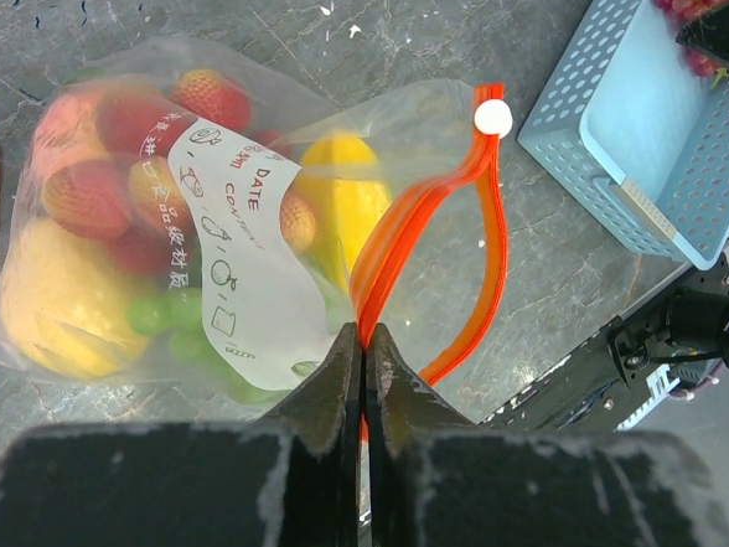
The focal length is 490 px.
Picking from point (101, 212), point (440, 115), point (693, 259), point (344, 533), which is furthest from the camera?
point (693, 259)

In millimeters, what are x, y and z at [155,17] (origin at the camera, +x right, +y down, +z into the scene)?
(-134, -164, 307)

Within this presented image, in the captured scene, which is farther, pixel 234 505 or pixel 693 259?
pixel 693 259

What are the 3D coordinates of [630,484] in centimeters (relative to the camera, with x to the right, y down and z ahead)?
(1.7, 1.4, 3.1)

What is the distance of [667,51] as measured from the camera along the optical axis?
1.614ft

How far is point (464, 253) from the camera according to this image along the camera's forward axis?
1.374 feet

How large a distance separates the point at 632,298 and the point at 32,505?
572mm

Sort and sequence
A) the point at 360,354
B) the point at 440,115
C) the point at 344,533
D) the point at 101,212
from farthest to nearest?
1. the point at 440,115
2. the point at 101,212
3. the point at 360,354
4. the point at 344,533

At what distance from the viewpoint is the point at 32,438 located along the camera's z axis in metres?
0.034

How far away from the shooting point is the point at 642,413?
0.532 meters

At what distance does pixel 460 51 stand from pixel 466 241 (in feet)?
0.520

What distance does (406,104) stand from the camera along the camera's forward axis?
0.379m

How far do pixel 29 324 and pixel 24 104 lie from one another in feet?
0.446

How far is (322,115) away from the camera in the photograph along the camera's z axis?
354mm

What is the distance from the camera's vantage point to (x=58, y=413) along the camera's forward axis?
1.013ft

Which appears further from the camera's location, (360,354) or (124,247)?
(124,247)

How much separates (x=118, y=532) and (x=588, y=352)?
526 mm

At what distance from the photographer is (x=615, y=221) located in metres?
0.452

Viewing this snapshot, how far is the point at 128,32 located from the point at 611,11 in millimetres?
381

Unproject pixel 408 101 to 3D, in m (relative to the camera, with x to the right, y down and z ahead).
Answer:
(0.035, -0.136, 0.379)

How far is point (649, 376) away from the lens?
531mm

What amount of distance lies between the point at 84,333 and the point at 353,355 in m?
0.191

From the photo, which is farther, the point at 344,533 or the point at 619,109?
the point at 619,109
